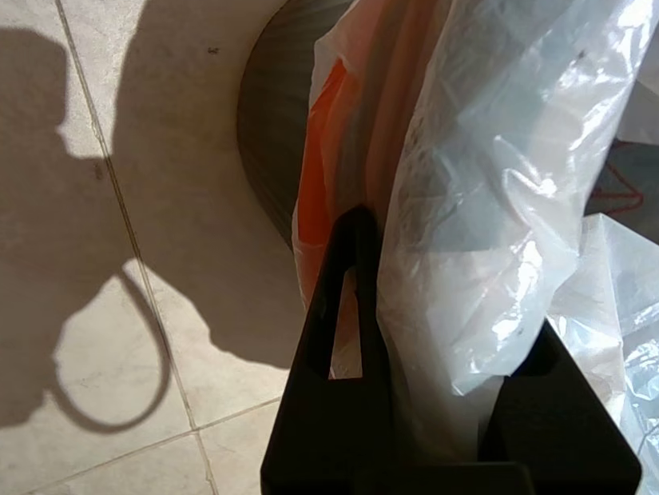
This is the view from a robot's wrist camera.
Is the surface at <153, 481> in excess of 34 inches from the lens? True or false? False
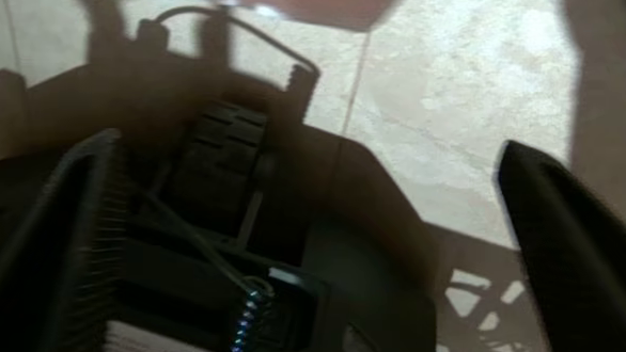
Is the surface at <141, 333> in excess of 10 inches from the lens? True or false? True
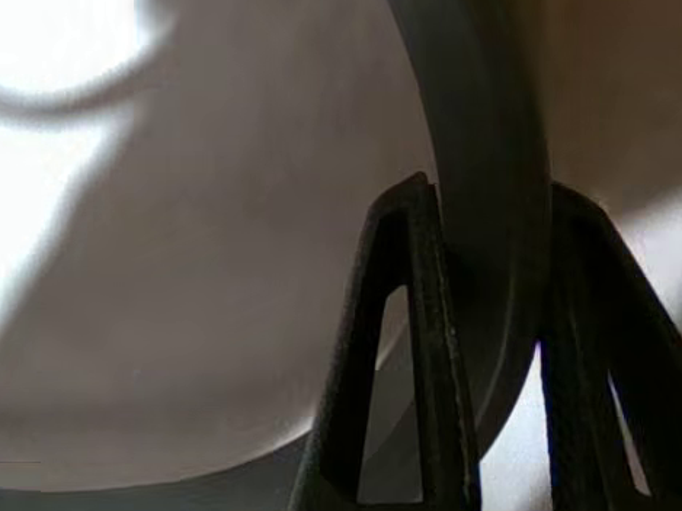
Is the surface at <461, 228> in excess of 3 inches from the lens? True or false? True
